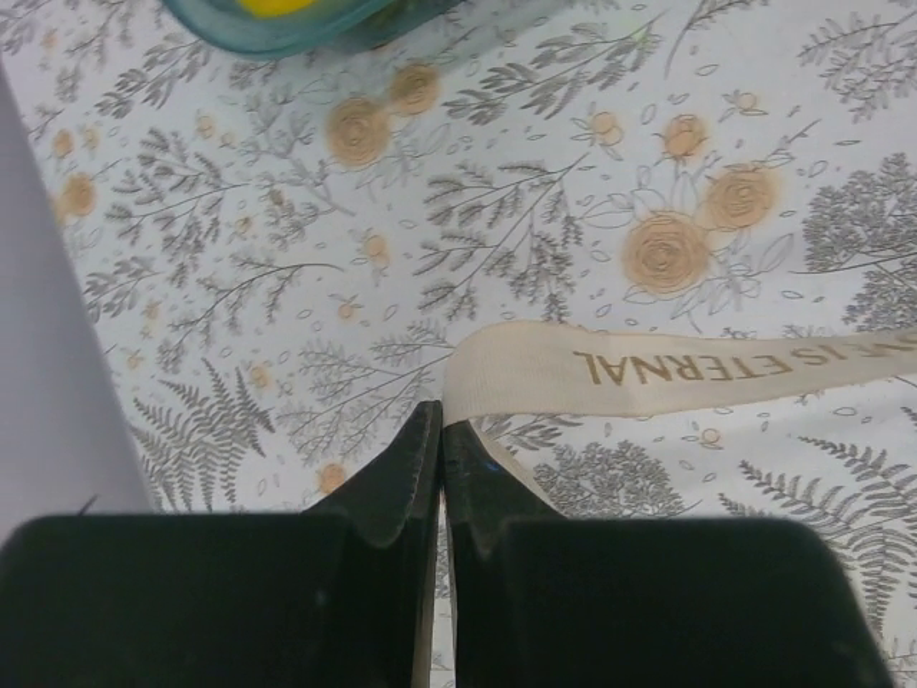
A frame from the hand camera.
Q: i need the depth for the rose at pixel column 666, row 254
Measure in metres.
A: 0.275 m
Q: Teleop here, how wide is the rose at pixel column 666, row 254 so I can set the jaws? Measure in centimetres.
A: 3.9 cm
